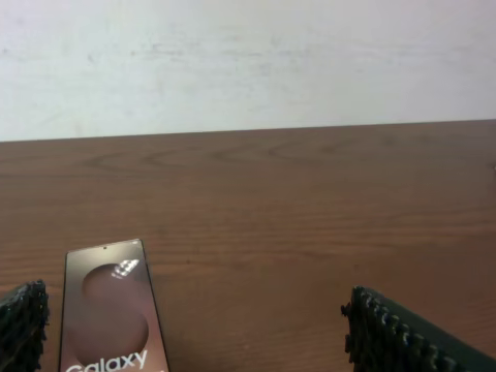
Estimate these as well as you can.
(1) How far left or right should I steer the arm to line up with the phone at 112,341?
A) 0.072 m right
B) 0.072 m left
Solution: B
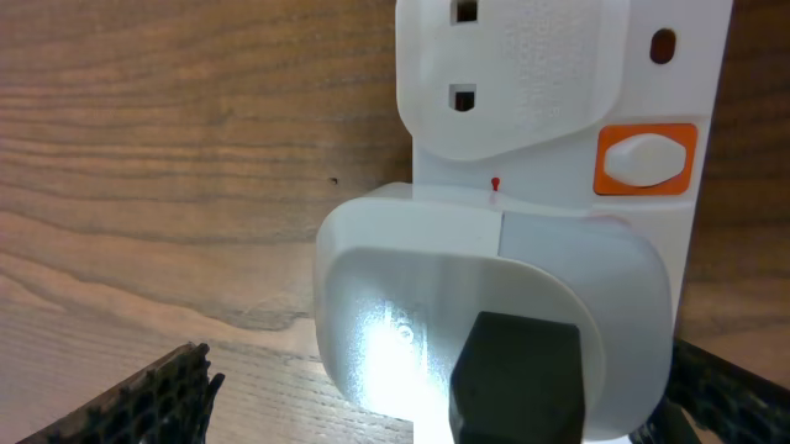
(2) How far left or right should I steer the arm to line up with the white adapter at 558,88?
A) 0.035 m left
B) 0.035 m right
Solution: B
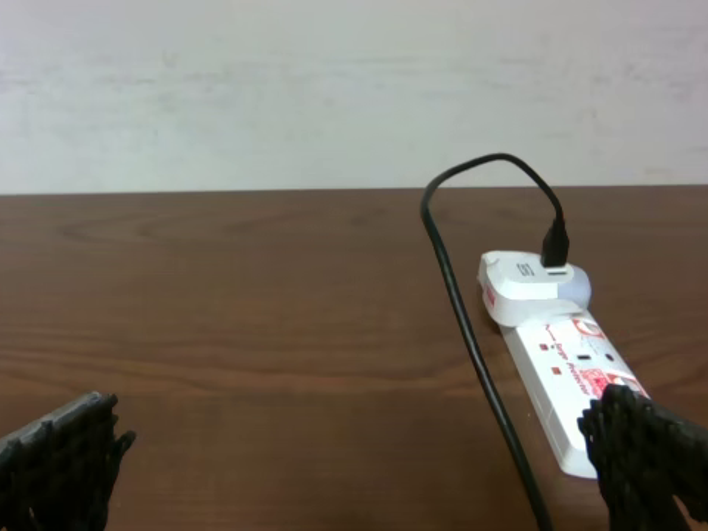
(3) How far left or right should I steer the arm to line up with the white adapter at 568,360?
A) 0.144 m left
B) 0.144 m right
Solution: B
